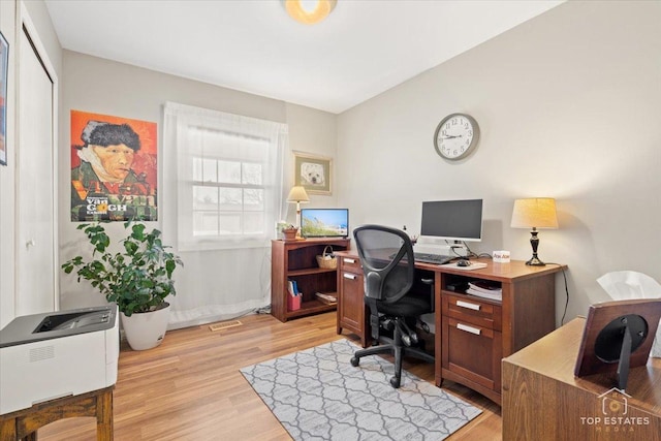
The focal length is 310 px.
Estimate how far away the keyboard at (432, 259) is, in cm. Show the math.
Edges: (414, 255), (454, 259)
True span ~ 29.5 cm
Span in pixels = sqrt((454 - 414)**2 + (259 - 255)**2) = 40 px
Depth = focal length * true span / span in pixels = 310 * 29.5 / 40 = 228.6 cm
